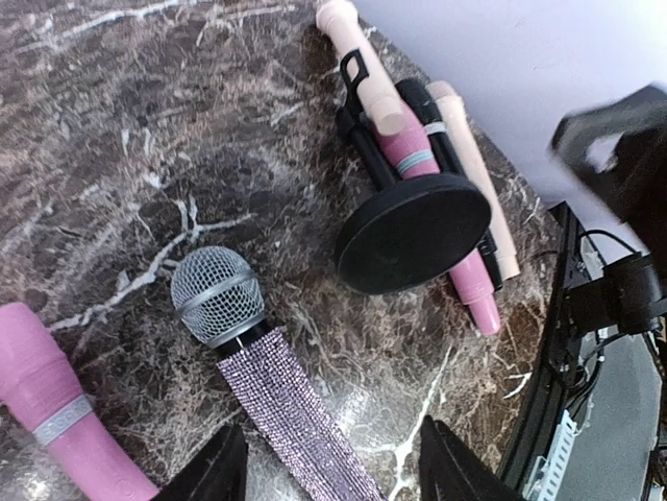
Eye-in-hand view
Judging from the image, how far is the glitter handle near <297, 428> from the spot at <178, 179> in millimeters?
182 mm
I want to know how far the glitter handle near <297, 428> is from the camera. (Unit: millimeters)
178 mm
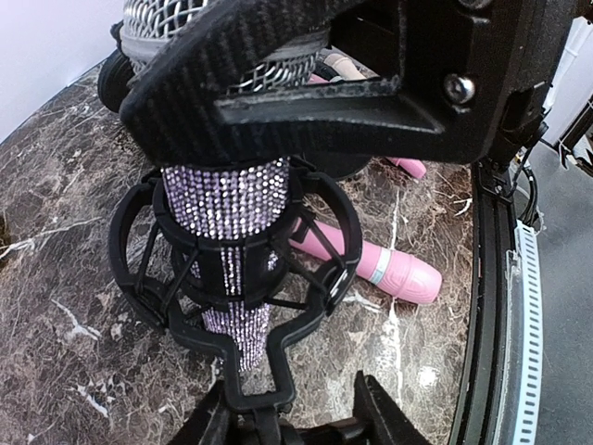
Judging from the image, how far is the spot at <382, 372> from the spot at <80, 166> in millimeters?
424 mm
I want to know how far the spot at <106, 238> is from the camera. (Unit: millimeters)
300 mm
